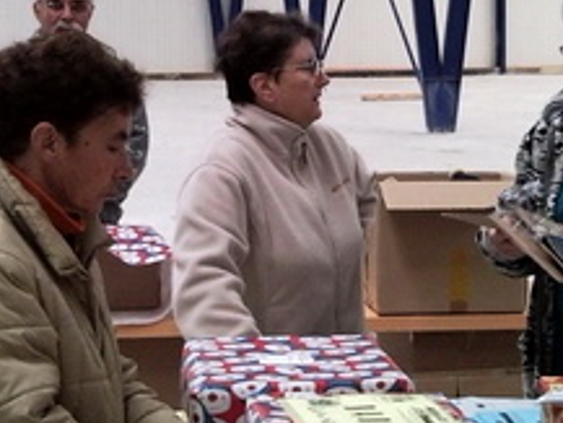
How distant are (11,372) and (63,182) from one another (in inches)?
10.3

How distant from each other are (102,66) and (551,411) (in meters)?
0.71

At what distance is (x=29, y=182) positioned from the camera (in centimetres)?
186

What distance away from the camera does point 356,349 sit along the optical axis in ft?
7.62

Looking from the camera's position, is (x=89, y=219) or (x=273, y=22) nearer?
(x=89, y=219)

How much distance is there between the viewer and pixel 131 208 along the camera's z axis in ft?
35.4

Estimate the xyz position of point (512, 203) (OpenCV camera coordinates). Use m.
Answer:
(0.39, -0.01, 2.80)

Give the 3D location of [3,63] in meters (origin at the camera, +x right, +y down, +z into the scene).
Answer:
(-0.31, -0.17, 1.88)

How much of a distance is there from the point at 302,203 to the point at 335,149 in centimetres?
19

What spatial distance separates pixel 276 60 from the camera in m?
3.03

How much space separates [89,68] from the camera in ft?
6.10

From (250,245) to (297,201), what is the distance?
0.13 m

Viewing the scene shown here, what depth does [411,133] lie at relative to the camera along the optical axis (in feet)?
49.7

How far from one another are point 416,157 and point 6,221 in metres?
11.8

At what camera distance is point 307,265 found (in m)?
2.93

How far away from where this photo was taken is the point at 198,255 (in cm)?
278

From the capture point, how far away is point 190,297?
8.94 ft

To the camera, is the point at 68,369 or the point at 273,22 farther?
the point at 273,22

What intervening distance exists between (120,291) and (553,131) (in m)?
2.11

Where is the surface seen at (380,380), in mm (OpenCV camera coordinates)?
(127, 218, 2127)
